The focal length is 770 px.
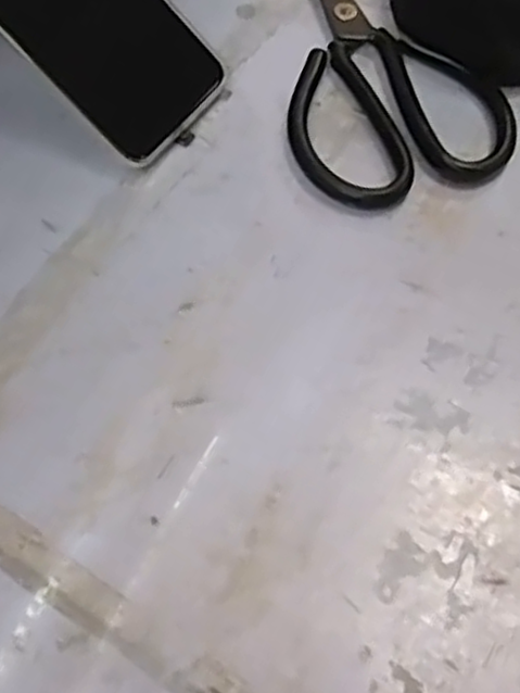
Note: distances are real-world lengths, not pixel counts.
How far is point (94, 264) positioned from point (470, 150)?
0.182 meters

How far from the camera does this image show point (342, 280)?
0.338 meters

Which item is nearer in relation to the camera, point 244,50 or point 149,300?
point 149,300

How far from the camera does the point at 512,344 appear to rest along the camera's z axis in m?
0.325

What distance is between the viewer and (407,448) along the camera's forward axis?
1.011 ft

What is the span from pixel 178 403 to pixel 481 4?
0.764 feet

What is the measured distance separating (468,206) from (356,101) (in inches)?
3.09

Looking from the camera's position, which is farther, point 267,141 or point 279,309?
point 267,141

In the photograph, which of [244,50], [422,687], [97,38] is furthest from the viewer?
[244,50]

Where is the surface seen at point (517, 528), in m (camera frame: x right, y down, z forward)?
(0.093, 0.065, 0.296)

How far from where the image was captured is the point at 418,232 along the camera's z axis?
348 millimetres

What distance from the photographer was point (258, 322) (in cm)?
33.1

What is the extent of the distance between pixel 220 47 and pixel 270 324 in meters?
0.165

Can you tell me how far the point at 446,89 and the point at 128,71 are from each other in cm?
15.8

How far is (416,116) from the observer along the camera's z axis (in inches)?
14.25

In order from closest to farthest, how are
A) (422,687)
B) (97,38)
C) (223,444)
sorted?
(422,687) → (223,444) → (97,38)

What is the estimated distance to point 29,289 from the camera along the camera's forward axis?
0.337 m

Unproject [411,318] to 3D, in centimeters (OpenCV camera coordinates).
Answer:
(6.4, -1.2, 33.0)

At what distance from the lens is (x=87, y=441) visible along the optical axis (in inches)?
12.21

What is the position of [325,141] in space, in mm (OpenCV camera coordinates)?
(32, -101, 373)

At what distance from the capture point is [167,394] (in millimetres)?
318

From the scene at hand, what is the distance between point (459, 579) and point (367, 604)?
0.111 feet
